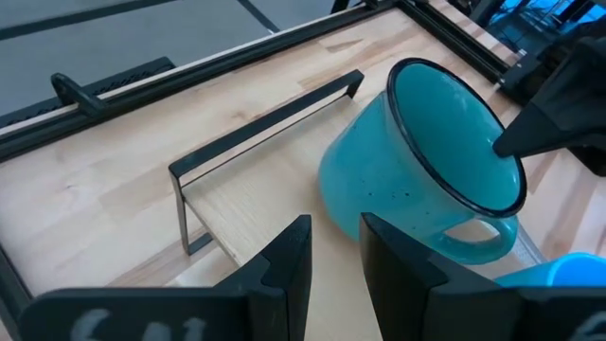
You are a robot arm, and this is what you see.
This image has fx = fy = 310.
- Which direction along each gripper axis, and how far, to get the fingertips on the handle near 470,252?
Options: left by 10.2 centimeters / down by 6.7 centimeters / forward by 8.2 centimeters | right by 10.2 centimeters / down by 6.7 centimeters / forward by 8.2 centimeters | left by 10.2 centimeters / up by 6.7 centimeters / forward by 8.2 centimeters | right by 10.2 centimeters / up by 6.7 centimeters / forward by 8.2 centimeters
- right by 10.2 centimeters / down by 6.7 centimeters / forward by 8.2 centimeters
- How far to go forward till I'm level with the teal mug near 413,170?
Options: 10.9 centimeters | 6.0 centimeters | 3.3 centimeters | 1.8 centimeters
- 6.0 centimeters
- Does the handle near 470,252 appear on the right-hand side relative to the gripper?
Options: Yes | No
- Yes
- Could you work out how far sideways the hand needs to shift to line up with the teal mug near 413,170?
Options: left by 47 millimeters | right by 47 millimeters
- right by 47 millimeters
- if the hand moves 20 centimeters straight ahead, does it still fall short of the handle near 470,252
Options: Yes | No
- No
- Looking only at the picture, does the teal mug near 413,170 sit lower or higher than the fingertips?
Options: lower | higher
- higher
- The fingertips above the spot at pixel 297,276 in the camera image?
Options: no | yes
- yes
